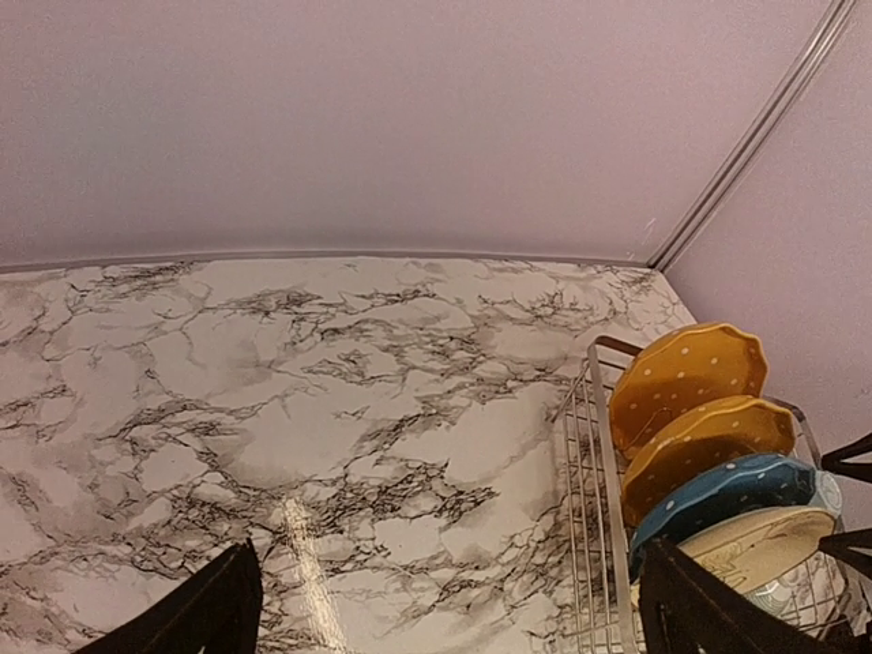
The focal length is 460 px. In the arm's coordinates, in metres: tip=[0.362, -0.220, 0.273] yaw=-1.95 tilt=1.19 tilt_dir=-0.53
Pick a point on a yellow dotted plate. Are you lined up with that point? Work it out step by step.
Yellow dotted plate: at (730, 428)
Going straight down, the gripper lands at: (321, 639)
Error right in the image ≈ 0.316 m
Error up in the image ≈ 0.154 m
Image right, in the arm's axes = (cos(yaw), sin(yaw)) = (cos(-1.95), sin(-1.95)) = (-0.370, -0.929)
Image up, in the arm's axes = (-sin(yaw), cos(yaw)) = (0.929, -0.370)
Move = error right * image right + error up * image up = 0.316 * (-0.370, -0.929) + 0.154 * (0.929, -0.370) = (0.026, -0.351) m
New position = tip + move = (0.362, -0.220) + (0.026, -0.351) = (0.388, -0.571) m
Length of the move = sqrt(0.026^2 + (-0.351)^2) = 0.352 m
Lined up (within 0.02 m)? 0.352 >= 0.02, so no
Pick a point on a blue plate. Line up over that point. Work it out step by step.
Blue plate: at (752, 483)
Going straight down, the gripper lands at: (321, 639)
Error right in the image ≈ 0.294 m
Error up in the image ≈ 0.089 m
Image right, in the arm's axes = (cos(yaw), sin(yaw)) = (cos(-1.95), sin(-1.95)) = (-0.370, -0.929)
Image up, in the arm's axes = (-sin(yaw), cos(yaw)) = (0.929, -0.370)
Move = error right * image right + error up * image up = 0.294 * (-0.370, -0.929) + 0.089 * (0.929, -0.370) = (-0.026, -0.306) m
New position = tip + move = (0.362, -0.220) + (-0.026, -0.306) = (0.336, -0.526) m
Length of the move = sqrt((-0.026)^2 + (-0.306)^2) = 0.307 m
Lined up before moving (within 0.02 m)? 0.307 >= 0.02, so no
